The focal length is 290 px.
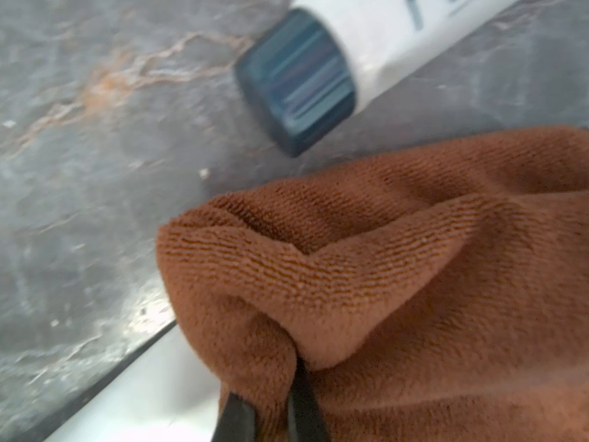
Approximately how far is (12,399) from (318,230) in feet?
0.408

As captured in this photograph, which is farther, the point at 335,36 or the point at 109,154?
the point at 109,154

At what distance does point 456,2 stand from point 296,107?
40 millimetres

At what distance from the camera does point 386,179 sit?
0.321 feet

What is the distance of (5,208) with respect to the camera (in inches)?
3.33

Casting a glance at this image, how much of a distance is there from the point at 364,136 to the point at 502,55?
1.95 inches

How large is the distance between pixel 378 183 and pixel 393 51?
1.56 inches

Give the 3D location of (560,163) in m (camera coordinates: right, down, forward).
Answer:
(0.085, -0.017, 0.104)

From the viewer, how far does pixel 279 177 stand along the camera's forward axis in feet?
0.318

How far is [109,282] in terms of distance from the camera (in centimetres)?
9.5

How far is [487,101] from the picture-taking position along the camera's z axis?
0.103m

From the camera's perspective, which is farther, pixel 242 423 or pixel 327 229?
pixel 327 229

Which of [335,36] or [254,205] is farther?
[254,205]

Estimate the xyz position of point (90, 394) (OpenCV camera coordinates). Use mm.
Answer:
(-76, 60, 102)

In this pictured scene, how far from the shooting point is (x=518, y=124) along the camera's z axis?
106 mm

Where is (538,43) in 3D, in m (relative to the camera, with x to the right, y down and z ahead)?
(0.077, -0.053, 0.102)

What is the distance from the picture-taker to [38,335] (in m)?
0.094

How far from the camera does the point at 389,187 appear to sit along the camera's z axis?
9.8 cm

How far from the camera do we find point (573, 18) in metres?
0.102

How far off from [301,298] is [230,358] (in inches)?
0.90

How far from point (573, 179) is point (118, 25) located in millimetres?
149
